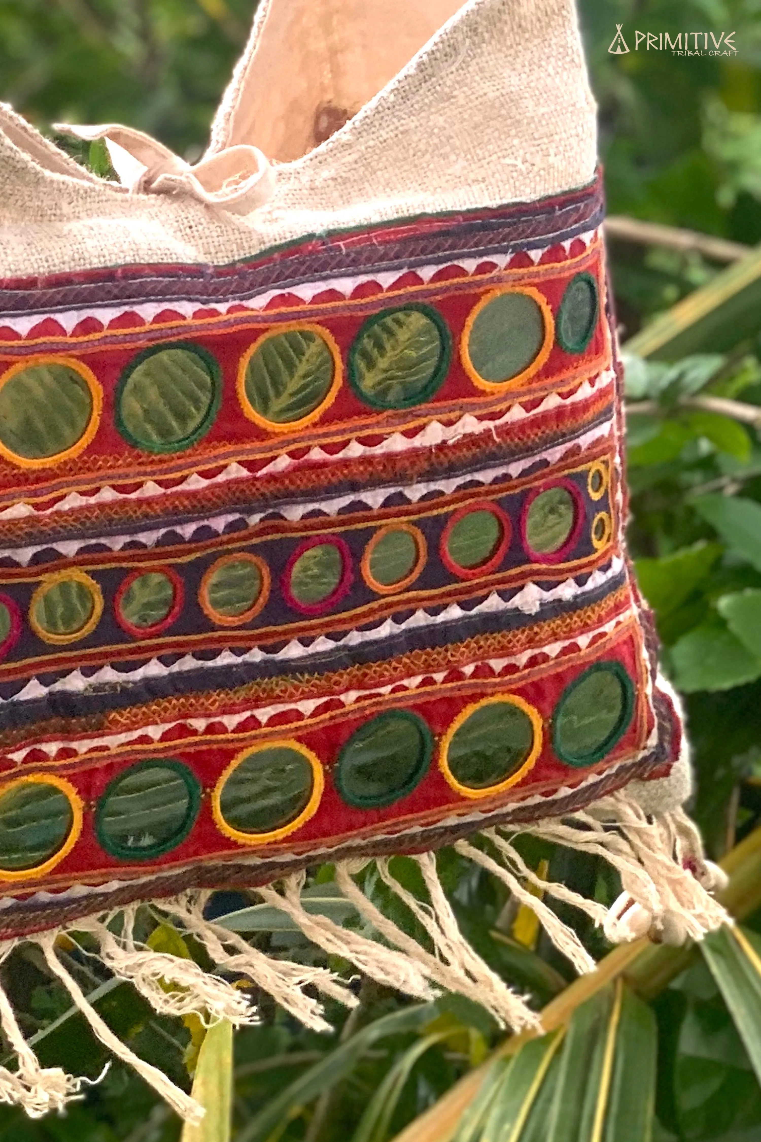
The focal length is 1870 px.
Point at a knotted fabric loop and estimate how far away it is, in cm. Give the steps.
Position in the image: (177, 176)
Opposite edges: (56, 128), (273, 190)
Size in pixels = √((273 − 56)² + (190 − 128)²) = 226 px
Real size ≈ 11.5 cm
Depth = focal length × real size / size in pixels = 1870 × 11.5 / 226 = 95.2 cm
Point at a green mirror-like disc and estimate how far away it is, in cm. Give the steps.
Position in the image: (168, 399)
Opposite edges: (130, 442), (207, 353)
Size in pixels = √((207 − 130)² + (442 − 353)²) = 118 px
Real size ≈ 5.6 cm
Depth = focal length × real size / size in pixels = 1870 × 5.6 / 118 = 88.7 cm
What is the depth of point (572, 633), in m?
0.97
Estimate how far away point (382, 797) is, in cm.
95.3
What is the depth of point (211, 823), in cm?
92.7
